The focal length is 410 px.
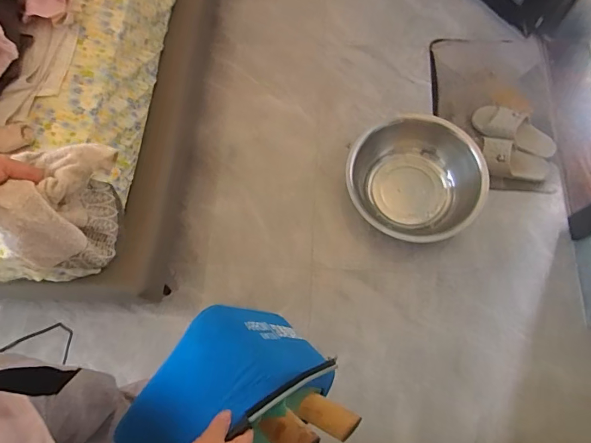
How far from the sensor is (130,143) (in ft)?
3.278

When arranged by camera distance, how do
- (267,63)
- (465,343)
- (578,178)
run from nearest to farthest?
(465,343)
(578,178)
(267,63)

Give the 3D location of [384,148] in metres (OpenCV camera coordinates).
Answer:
(0.258, -0.212, 1.167)

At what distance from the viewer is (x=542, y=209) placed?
1157mm

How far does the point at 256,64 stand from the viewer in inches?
54.22

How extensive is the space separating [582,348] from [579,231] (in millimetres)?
308

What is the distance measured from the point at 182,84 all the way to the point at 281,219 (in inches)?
21.96

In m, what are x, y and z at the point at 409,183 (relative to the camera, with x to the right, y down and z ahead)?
(0.346, -0.115, 1.222)

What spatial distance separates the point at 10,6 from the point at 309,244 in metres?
0.870

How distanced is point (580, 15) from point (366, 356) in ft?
3.983

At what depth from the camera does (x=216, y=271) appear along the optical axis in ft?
3.840

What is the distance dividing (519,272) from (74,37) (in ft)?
4.071

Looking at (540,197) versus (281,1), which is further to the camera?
(281,1)

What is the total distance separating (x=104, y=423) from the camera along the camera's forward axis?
0.710m

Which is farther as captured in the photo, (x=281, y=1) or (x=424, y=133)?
(x=281, y=1)

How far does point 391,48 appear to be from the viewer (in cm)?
138.6

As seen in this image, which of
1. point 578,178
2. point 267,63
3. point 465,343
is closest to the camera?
point 465,343

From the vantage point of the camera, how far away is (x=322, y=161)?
1.269 m

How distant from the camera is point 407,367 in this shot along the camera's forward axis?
3.478 feet

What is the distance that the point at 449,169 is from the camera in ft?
3.861

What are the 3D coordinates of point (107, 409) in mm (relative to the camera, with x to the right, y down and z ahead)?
(-320, 320, 713)

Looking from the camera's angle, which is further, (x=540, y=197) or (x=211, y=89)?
(x=211, y=89)

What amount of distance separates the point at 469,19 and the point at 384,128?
0.616 metres
